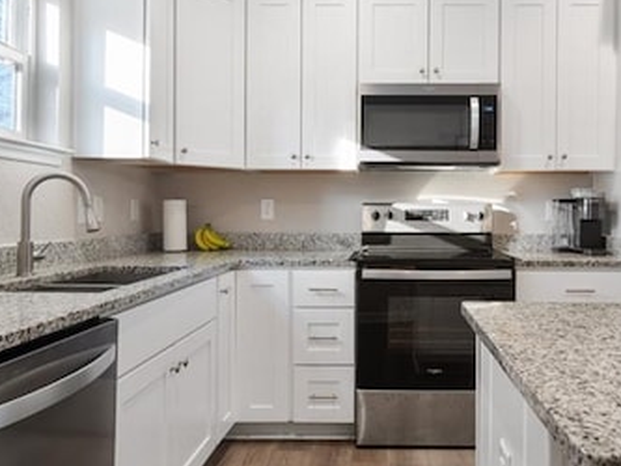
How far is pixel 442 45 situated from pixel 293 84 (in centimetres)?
81

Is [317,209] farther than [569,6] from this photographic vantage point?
Yes

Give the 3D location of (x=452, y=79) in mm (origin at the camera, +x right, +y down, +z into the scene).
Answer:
(754, -813, 2878)

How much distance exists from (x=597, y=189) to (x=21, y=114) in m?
2.85

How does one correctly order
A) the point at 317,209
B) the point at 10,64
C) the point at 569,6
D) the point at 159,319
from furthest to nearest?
the point at 317,209
the point at 569,6
the point at 10,64
the point at 159,319

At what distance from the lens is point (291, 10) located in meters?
2.96

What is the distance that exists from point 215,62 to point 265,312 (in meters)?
1.29

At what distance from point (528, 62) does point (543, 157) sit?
1.66ft

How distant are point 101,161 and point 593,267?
92.9 inches

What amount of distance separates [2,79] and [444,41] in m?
2.00

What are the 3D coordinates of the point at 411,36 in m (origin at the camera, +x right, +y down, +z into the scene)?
(0.54, -1.04, 2.89)

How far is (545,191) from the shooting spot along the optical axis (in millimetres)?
3145

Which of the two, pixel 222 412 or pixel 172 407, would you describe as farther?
pixel 222 412

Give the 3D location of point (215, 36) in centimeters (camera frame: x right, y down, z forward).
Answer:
(-47, -101, 291)

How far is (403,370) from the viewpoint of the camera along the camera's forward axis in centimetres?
268

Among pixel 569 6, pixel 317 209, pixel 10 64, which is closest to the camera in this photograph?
pixel 10 64

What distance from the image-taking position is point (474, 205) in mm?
3080

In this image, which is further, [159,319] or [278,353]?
[278,353]

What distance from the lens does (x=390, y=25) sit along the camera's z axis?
2.90 meters

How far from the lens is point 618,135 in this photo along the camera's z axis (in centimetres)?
276

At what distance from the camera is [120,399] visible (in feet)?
5.27

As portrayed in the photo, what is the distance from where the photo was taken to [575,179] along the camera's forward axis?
3.12 m

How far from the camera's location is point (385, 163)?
9.54 ft
